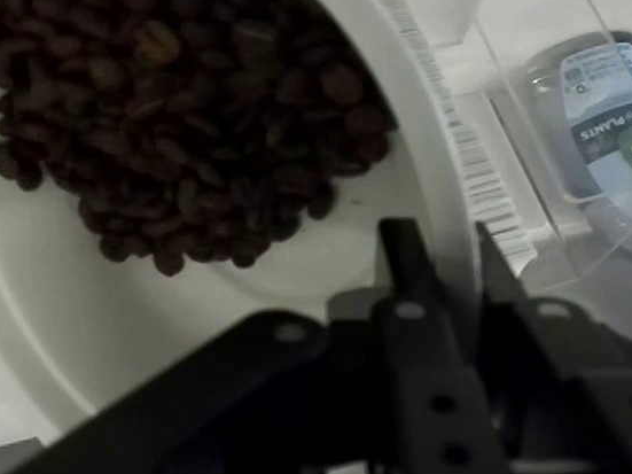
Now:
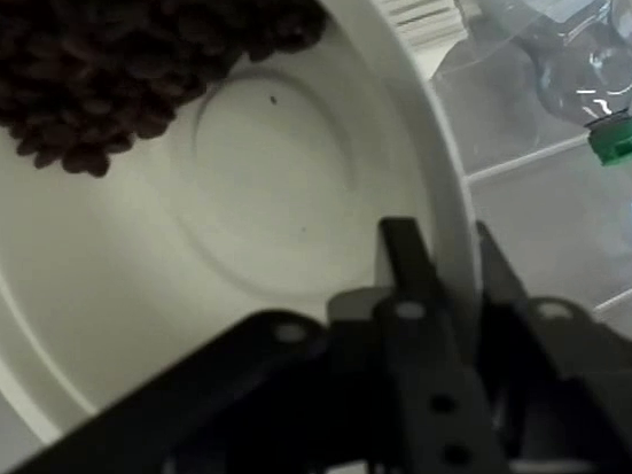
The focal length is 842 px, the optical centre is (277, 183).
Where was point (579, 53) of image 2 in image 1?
out of view
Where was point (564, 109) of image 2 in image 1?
out of view
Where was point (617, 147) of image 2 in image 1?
out of view
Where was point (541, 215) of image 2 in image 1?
out of view
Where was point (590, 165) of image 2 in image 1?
out of view
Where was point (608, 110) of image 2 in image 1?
out of view
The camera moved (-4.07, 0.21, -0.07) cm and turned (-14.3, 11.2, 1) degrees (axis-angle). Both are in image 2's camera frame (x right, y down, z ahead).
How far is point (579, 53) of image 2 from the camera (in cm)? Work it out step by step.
Match in image 1: out of view, so can't triangulate
Depth by eye ≈ 50.3 cm
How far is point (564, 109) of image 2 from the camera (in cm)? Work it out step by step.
Match in image 1: out of view, so can't triangulate
Depth by eye ≈ 51.5 cm
